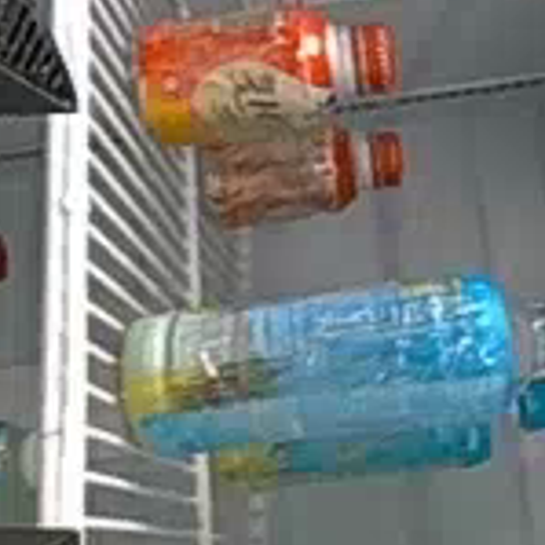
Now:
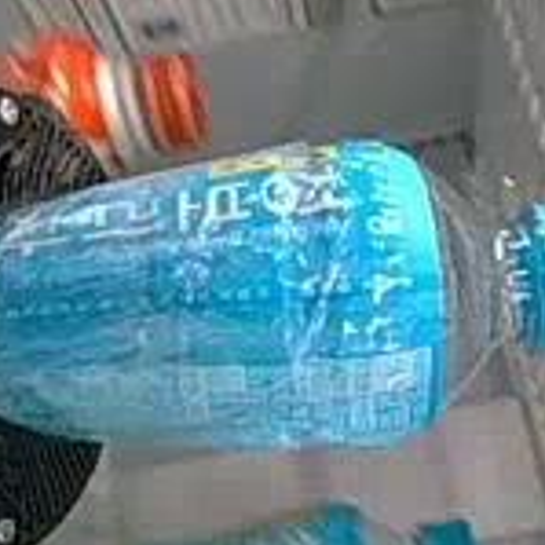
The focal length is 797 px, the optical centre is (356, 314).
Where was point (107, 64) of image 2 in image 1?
[333, 33]
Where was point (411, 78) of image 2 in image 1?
[521, 31]
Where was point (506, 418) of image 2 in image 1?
out of view
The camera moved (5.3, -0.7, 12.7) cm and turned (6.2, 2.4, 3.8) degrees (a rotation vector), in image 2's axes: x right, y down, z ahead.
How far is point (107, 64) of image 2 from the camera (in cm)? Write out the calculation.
Same point in image 1: (333, 33)
Lens distortion: small
Without the rotation = (333, 33) rotated by (-6.2, -2.4, -3.8) degrees = (286, 129)
Shift in x = 286 − 107 = 179 px
Pixels from centre = 286 − 356 = -70 px
Depth = (focal length × move right − pixels from centre × move ahead) / shift = (797 × 5.3 − (-70) × 12.7) / 179 = (4224.1 − (-889)) / 179 = 5113.1 / 179 = 28.6 cm
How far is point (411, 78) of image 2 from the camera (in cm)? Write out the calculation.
Same point in image 1: (521, 31)
Lens distortion: small
Without the rotation = (521, 31) rotated by (-6.2, -2.4, -3.8) degrees = (466, 118)
Shift in x = 466 − 411 = 55 px
Pixels from centre = 466 − 356 = 110 px
Depth = (focal length × move right − pixels from centre × move ahead) / shift = (797 × 5.3 − 110 × 12.7) / 55 = (4224.1 − 1397) / 55 = 2827.1 / 55 = 51.4 cm
